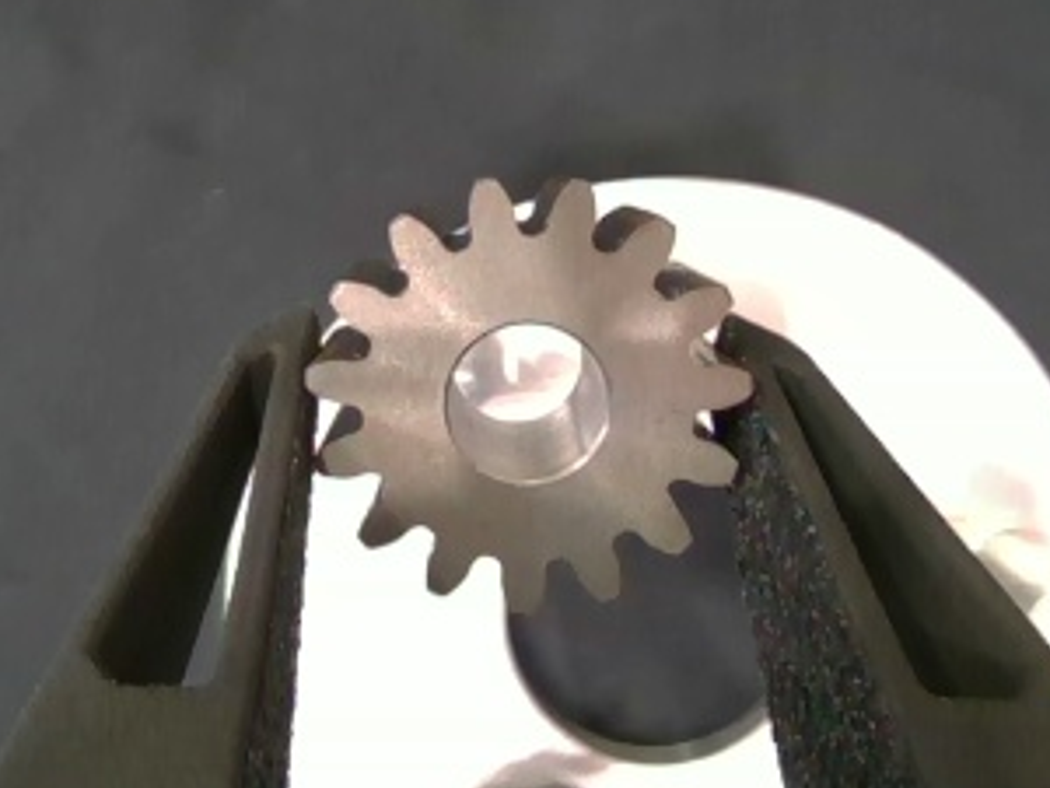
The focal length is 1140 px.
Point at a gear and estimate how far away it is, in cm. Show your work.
Location: (502, 453)
Opposite edges: (324, 349), (698, 427)
Apparent size = sqrt((698 - 324)^2 + (427 - 349)^2) = 382 px
True size ≈ 3.6 cm
Depth = focal length * true size / apparent size = 1140 * 3.6 / 382 = 10.7 cm
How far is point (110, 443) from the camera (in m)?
0.192
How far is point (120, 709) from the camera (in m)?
0.074
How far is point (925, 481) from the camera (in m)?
0.179
